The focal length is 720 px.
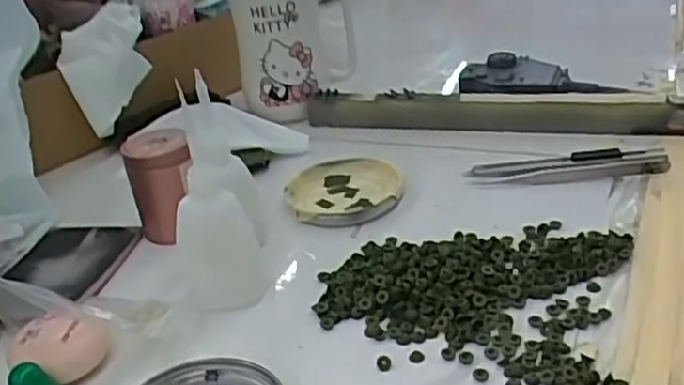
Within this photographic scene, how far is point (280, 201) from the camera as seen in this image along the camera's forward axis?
483 mm

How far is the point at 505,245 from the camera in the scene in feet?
1.364

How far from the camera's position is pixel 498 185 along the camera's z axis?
19.33 inches

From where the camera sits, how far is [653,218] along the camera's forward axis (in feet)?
1.369

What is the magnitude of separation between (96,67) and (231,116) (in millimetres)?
114

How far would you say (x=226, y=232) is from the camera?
0.391 m

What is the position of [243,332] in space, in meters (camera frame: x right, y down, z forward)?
(-0.052, 0.075, 0.385)

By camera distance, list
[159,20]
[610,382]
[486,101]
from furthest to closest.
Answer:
[159,20]
[486,101]
[610,382]

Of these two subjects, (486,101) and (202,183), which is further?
(486,101)

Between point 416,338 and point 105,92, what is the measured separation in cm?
36.1

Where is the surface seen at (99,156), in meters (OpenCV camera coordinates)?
(-0.202, -0.030, 0.600)

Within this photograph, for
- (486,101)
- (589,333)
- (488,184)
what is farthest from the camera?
(486,101)

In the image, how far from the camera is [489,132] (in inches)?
21.88

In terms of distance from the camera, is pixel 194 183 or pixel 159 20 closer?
pixel 194 183

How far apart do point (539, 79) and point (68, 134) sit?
38.9 centimetres

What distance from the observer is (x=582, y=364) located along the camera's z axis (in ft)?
1.071

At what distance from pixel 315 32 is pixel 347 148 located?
0.115 m

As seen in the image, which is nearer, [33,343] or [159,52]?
[33,343]

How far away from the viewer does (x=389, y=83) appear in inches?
48.49

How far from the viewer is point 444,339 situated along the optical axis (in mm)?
355

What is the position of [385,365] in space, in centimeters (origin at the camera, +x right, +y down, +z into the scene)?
(2.1, 8.2, 34.4)

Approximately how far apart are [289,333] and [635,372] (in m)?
0.167

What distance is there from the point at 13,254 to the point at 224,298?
0.172 m
